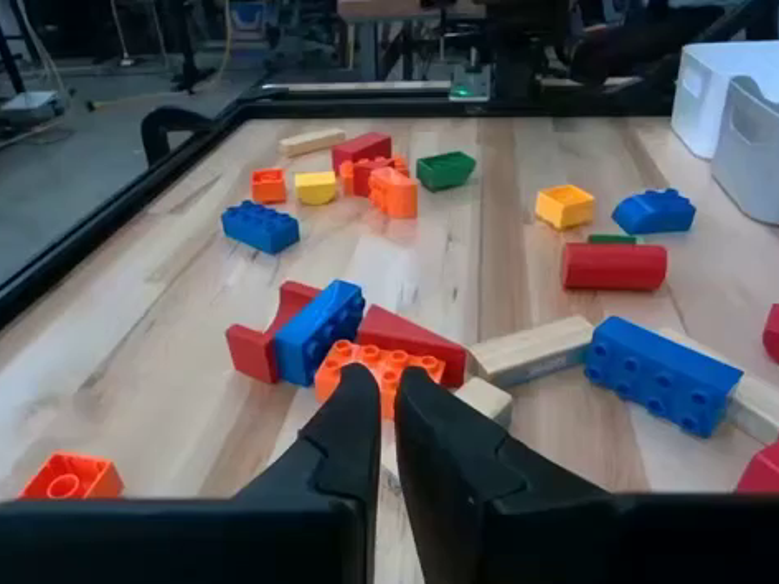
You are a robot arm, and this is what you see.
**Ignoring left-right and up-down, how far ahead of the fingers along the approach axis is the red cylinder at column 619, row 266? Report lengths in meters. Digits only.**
0.24

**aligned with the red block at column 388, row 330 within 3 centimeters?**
No.

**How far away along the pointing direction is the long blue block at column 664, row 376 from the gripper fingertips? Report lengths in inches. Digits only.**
5

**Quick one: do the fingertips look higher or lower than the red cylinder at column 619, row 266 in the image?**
Lower.

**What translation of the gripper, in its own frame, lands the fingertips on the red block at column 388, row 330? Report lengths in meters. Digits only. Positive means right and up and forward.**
0.02, -0.06, 0.18

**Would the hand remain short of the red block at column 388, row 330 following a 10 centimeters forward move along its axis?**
Yes.

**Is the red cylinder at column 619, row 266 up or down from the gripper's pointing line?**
down

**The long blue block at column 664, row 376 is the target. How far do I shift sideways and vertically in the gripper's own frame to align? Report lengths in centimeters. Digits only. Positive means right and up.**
15, -7

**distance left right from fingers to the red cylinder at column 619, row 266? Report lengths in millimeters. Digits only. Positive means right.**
175

